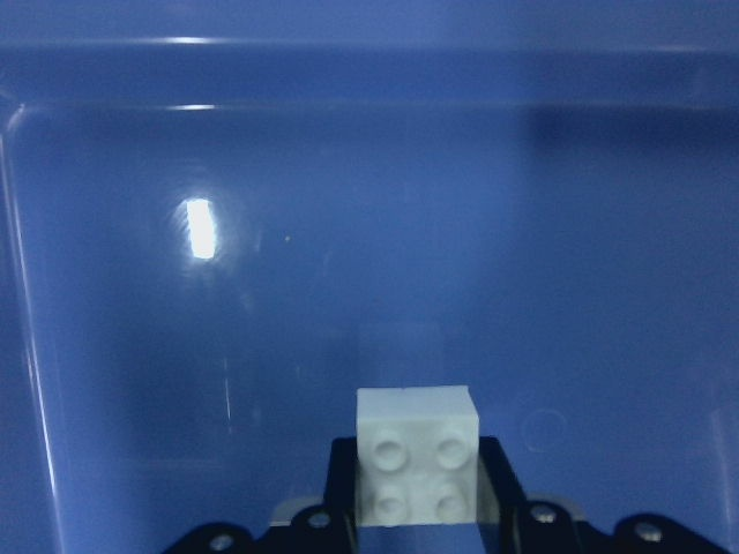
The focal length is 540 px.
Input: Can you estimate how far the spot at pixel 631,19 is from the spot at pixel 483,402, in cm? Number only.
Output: 12.1
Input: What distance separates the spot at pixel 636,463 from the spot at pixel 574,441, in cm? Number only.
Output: 2.5
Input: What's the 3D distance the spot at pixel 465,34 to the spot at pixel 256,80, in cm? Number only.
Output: 5.7
